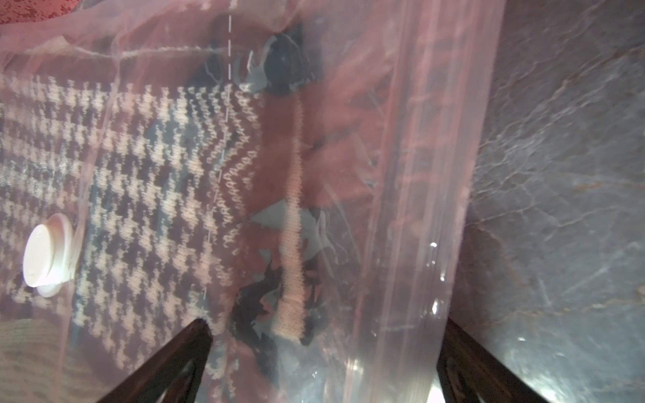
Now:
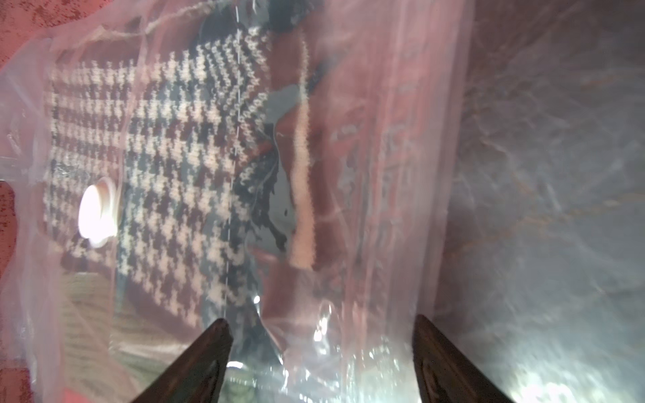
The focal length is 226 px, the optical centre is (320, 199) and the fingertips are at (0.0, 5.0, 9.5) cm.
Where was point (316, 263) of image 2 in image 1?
[304, 337]
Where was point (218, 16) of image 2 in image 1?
[205, 64]
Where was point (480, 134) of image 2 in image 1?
[476, 220]
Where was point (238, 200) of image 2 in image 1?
[220, 264]
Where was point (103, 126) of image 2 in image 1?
[60, 150]
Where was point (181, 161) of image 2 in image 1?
[155, 208]
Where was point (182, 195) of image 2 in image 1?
[155, 246]
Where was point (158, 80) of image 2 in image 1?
[130, 112]
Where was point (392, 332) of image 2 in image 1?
out of view
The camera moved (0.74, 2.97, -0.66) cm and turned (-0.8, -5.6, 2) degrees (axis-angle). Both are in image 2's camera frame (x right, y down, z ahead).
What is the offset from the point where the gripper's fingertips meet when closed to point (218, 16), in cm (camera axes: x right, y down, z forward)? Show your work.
Same point in image 1: (205, 64)
Lens distortion: small, but non-square pixels can throw off triangulation
Depth ≈ 13.2 cm
Right of the camera ≈ -6.0 cm
Down from the camera ≈ -10.0 cm
Offset = (right, down, depth) - fingertips = (-6.0, -10.0, 13.2) - (0.0, 5.0, 9.5) = (-6.0, -15.0, 3.7) cm
Is that point where the fingertips would close? no
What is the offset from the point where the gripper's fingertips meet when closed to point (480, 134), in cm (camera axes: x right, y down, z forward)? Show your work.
Same point in image 1: (476, 220)
Lens distortion: small
Corrected for the turn = (476, 220) rotated by (0.8, 5.6, -2) degrees = (512, 212)
Disparity in y = 212 - 134 = 78 px
Pixels from centre = 212 - 199 = 13 px
Depth = (focal length × move down - pixels from centre × move ahead) / disparity = (226 × 2.97 - 13 × (-0.66)) / 78 = (671.22 - (-8.58)) / 78 = 679.8 / 78 = 8.7 cm
Right of the camera ≈ 6.2 cm
Down from the camera ≈ -2.3 cm
Offset = (right, down, depth) - fingertips = (6.2, -2.3, 8.7) - (0.0, 5.0, 9.5) = (6.2, -7.3, -0.8) cm
Is that point where the fingertips would close? no
